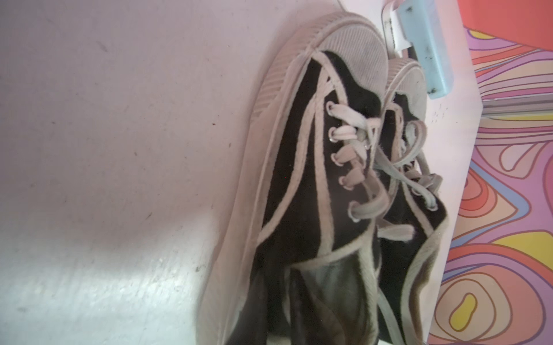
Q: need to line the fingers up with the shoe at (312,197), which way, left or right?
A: right
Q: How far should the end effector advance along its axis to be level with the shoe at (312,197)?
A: about 14 mm
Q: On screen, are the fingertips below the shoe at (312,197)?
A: yes
